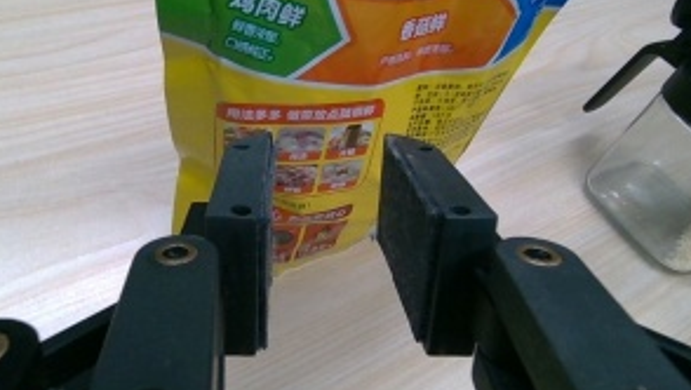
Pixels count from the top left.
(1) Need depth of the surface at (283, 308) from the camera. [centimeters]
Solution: Somewhere near 20.7 cm.
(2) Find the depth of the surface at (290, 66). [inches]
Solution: 5.3 in.
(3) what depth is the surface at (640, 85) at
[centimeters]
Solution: About 38.8 cm from the camera.
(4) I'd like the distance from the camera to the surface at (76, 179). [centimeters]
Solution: Maybe 21.9 cm.
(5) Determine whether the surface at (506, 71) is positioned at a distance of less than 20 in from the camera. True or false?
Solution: true
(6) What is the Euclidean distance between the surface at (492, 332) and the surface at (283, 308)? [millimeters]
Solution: Looks like 140 mm.
